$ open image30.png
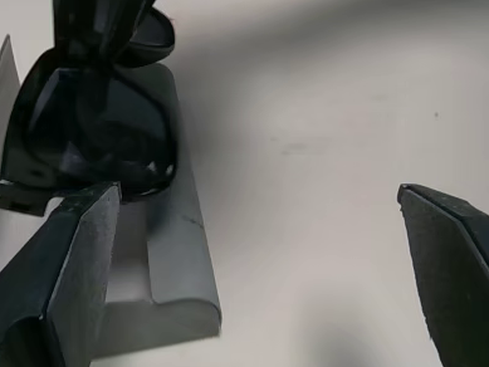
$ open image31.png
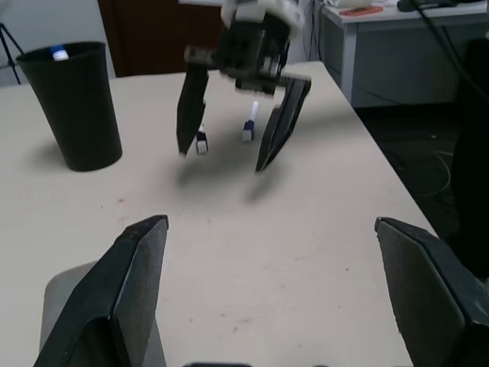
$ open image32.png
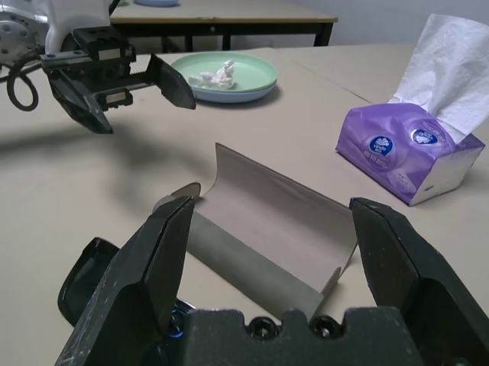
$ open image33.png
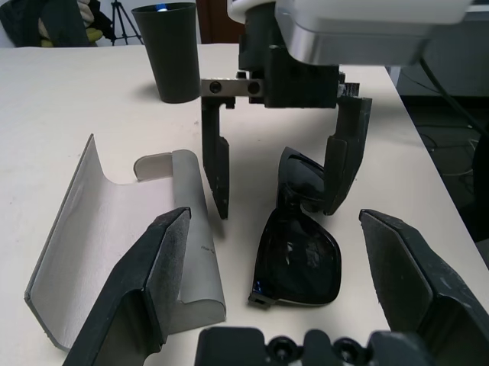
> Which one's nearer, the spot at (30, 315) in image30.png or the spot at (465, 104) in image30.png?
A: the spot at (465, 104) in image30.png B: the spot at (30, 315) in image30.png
B
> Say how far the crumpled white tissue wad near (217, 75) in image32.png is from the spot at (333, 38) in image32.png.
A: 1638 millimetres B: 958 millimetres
A
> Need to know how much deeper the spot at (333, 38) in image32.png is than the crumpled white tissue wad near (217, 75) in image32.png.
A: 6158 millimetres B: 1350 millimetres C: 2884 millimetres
B
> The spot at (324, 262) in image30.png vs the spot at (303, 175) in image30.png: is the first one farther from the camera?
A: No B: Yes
A
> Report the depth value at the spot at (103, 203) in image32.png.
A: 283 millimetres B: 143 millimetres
A
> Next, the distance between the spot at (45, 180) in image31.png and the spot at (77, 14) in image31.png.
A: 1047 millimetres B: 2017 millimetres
B
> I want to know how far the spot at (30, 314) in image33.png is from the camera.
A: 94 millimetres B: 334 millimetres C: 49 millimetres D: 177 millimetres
D
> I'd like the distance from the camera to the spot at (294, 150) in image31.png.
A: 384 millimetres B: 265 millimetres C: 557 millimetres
A
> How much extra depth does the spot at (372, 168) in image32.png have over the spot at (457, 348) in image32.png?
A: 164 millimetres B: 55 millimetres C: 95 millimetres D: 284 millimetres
D
